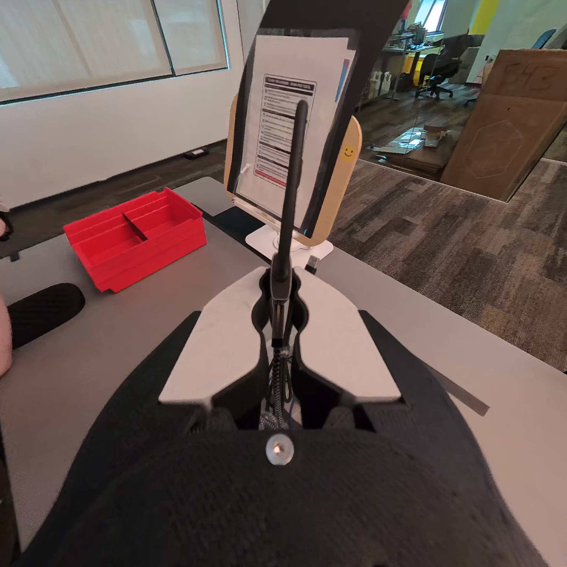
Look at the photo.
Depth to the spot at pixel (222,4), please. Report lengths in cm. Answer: approximately 250 cm
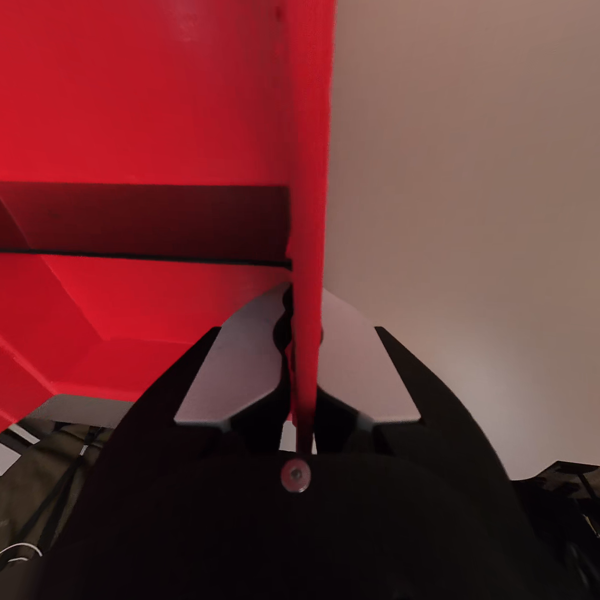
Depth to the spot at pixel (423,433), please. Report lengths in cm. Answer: approximately 6 cm
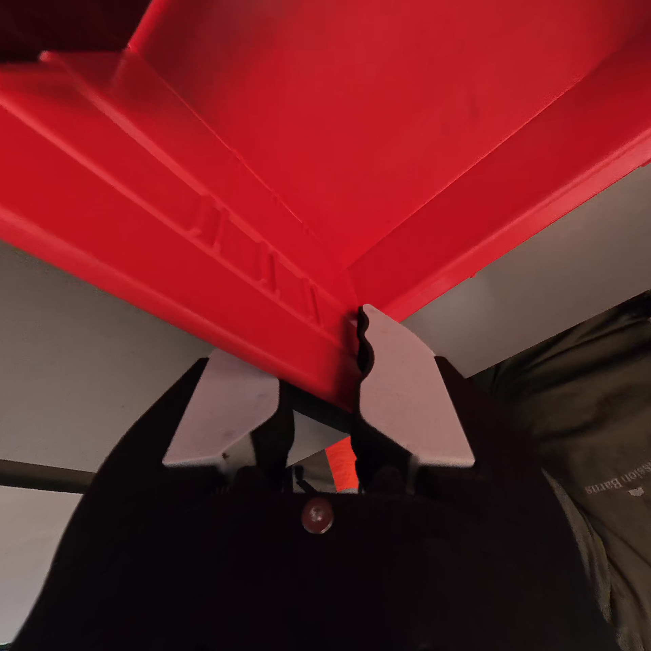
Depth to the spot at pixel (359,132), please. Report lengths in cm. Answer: approximately 13 cm
